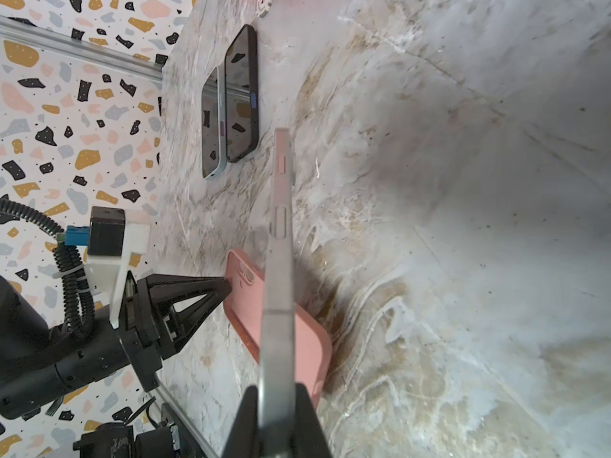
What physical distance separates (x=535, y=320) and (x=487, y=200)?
5.5 cm

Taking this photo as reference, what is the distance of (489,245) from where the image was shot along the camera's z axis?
0.170 metres

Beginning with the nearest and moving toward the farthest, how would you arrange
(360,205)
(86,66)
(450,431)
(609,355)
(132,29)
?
(609,355) → (450,431) → (360,205) → (132,29) → (86,66)

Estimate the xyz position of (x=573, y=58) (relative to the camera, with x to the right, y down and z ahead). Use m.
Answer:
(0.114, -0.068, 0.146)

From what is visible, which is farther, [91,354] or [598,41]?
[91,354]

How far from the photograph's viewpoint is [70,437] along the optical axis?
0.686 meters

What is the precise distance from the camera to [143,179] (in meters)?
0.819

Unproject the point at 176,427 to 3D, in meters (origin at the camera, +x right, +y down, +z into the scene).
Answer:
(-0.215, 0.306, 0.524)

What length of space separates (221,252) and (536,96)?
1.199 ft

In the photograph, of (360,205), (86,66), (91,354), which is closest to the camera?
(360,205)

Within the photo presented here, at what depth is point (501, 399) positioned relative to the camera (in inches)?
6.42

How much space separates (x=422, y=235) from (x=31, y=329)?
0.932 feet

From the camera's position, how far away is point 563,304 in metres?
0.146

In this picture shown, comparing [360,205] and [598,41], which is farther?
[360,205]

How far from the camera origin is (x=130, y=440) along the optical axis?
47.6 centimetres

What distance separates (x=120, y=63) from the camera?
772mm

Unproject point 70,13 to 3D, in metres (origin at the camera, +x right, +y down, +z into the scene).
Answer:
(-0.508, -0.437, 0.637)

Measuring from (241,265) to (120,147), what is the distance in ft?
2.186

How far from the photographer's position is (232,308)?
349 mm

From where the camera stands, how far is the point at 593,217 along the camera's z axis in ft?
0.459

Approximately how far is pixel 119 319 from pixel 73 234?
0.243 feet
